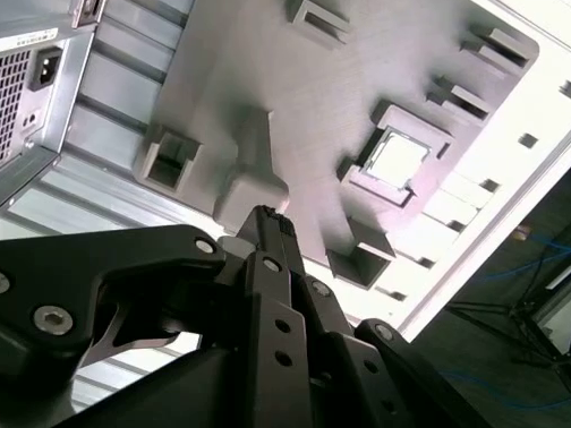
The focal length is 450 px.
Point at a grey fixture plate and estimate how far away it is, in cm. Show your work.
Pixel: (243, 57)
Endpoints: (182, 39), (458, 158)
Size in pixels = sqrt((458 - 182)**2 + (158 - 39)**2) = 301 px
Physical size ~ 21.5 cm
Distance from the camera = focal length * physical size / size in pixels = 450 * 21.5 / 301 = 32.1 cm
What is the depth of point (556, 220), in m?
1.27
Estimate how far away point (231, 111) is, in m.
0.32
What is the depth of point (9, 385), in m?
0.07
